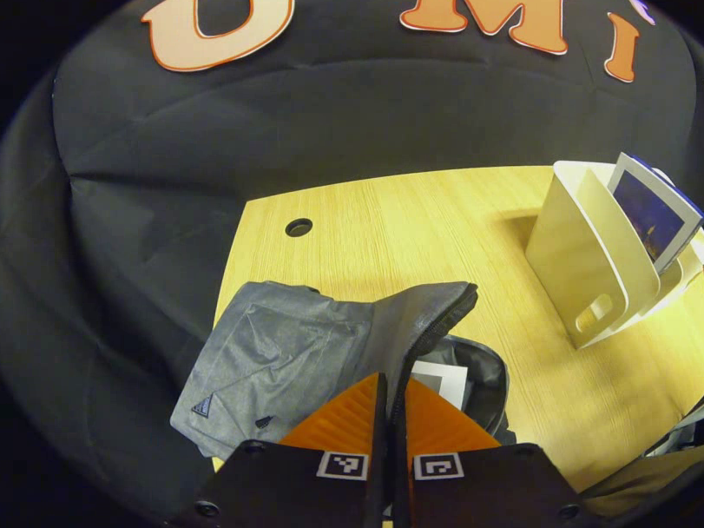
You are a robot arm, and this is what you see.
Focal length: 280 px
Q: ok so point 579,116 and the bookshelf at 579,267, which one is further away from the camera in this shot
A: point 579,116
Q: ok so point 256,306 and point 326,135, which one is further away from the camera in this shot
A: point 326,135
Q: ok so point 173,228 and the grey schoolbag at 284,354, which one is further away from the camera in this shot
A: point 173,228
